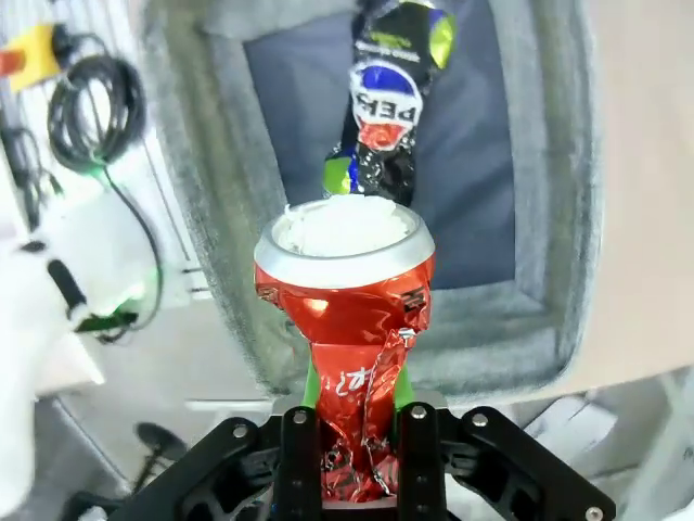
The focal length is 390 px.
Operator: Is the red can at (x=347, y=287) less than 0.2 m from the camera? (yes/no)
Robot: yes
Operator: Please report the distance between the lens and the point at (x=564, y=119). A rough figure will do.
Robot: I'd say 0.19 m.
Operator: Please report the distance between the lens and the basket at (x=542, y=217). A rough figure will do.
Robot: Approximately 0.25 m.
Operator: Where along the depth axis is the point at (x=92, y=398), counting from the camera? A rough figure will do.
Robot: About 1.41 m.
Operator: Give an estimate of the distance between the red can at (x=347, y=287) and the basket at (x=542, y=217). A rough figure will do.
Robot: The distance is about 0.21 m.
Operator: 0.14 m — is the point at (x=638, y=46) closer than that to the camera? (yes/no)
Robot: no
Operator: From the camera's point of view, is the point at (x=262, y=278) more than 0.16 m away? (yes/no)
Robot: no
